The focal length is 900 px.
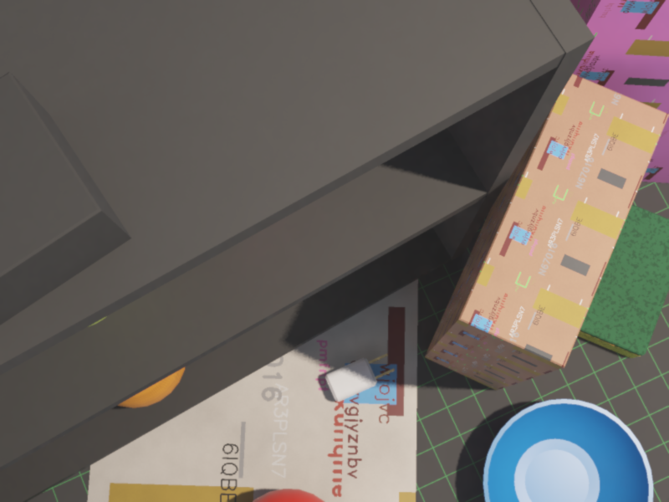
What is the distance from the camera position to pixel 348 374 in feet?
2.255

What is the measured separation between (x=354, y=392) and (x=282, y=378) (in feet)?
0.195

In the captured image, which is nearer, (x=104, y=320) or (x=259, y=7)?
(x=259, y=7)

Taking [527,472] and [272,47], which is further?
[527,472]

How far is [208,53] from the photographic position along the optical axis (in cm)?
33.6

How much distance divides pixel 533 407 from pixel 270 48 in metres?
0.411

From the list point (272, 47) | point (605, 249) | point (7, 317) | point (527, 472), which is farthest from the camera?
point (527, 472)

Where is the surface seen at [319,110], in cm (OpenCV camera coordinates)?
(-0.5, -5.2, 33.0)

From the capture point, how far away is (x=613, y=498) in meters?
0.671

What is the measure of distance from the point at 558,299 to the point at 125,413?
36.1cm

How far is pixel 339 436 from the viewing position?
2.279ft

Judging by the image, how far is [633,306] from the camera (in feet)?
2.246

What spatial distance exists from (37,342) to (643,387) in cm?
52.2

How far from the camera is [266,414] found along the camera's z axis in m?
0.699

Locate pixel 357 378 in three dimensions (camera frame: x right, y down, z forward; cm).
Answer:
(1.8, 9.8, 68.7)

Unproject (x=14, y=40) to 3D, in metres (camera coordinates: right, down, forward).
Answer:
(-0.120, -0.079, 0.338)

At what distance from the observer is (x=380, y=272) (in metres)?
0.708

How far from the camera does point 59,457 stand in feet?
2.240

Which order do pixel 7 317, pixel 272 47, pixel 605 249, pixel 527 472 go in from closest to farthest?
pixel 7 317 → pixel 272 47 → pixel 605 249 → pixel 527 472

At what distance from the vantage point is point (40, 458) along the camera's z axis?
683 mm

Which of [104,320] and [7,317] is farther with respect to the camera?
[104,320]

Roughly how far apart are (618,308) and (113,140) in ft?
1.545

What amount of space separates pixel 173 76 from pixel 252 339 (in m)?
0.388
